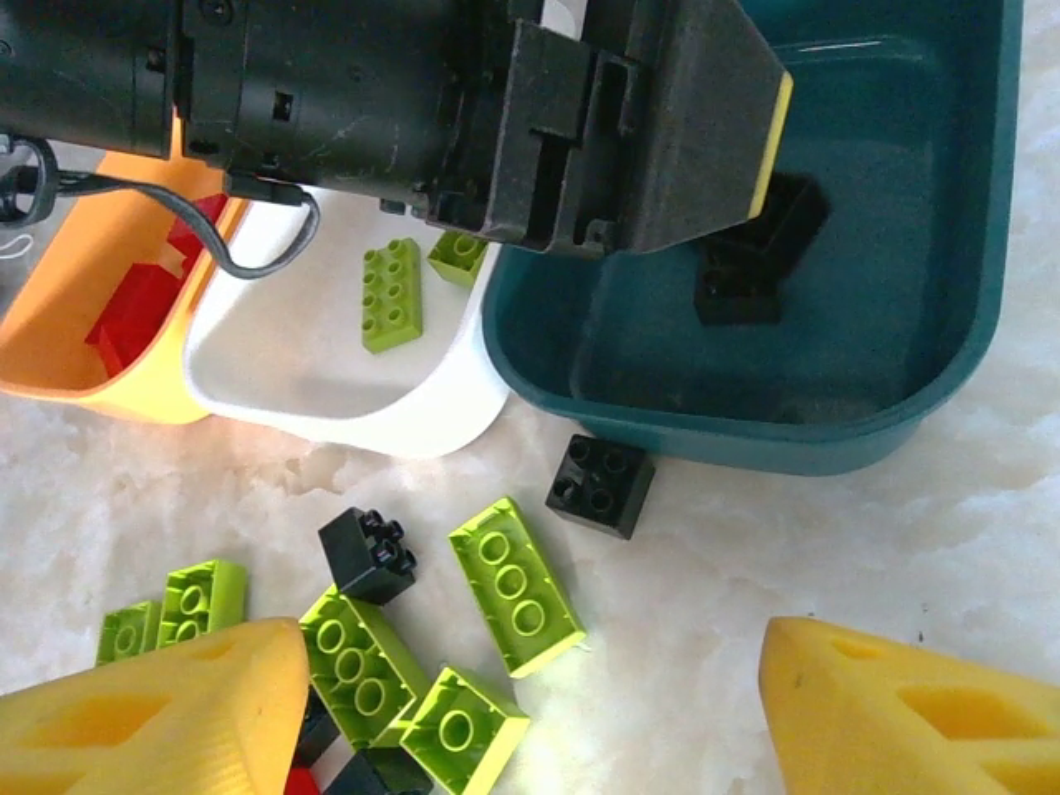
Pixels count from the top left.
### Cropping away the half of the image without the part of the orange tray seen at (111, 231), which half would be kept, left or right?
left

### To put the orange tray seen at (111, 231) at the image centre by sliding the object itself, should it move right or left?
right

